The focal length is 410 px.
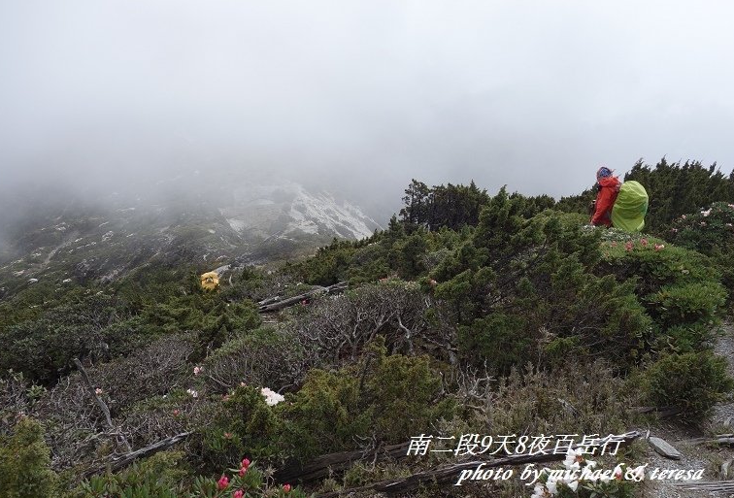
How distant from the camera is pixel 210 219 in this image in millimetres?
76613

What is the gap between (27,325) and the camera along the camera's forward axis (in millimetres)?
6680

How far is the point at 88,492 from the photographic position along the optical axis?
2.47 m

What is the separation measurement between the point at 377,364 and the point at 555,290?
2572mm

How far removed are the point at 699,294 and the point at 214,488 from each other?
20.0 ft

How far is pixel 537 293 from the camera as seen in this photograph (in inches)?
200

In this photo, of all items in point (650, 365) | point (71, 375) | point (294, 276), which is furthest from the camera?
point (294, 276)

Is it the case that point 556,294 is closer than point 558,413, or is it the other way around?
point 558,413

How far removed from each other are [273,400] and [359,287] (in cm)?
341

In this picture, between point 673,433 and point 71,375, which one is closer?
point 673,433

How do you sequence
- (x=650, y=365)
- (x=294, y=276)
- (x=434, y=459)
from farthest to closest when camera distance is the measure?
(x=294, y=276) > (x=650, y=365) > (x=434, y=459)

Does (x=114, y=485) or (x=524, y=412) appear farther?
(x=524, y=412)

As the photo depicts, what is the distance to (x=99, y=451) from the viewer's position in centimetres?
331

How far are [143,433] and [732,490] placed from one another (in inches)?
184

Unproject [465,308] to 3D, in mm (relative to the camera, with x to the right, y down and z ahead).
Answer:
(1215, 731, 5024)

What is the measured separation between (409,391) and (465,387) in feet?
3.25

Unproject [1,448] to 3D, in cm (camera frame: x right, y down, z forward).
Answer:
(-210, 115, 239)

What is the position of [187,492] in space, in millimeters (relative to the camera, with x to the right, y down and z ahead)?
(-1147, 1563, 2629)

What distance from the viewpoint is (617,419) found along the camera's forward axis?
3.32m

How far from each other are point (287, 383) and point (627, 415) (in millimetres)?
3675

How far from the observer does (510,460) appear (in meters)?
2.91

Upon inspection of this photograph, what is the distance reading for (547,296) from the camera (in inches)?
200

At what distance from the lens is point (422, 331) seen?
6.05m
